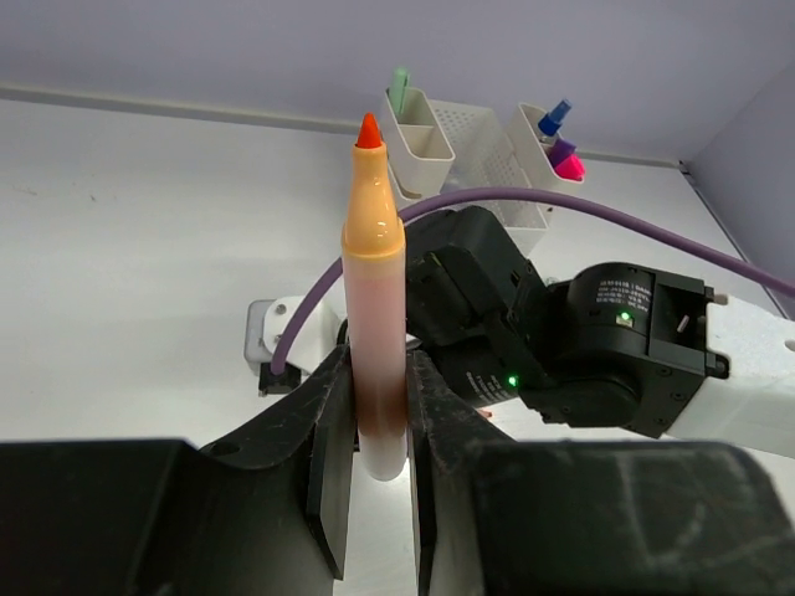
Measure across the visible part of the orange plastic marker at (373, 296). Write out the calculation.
Real size: about 1.4 cm
Endpoints: (345, 297), (403, 296)
Size in pixels = sqrt((403 - 345)^2 + (297 - 296)^2) = 58 px
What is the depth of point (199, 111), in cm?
59.8
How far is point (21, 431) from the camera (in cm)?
34.7
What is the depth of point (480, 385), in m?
0.27
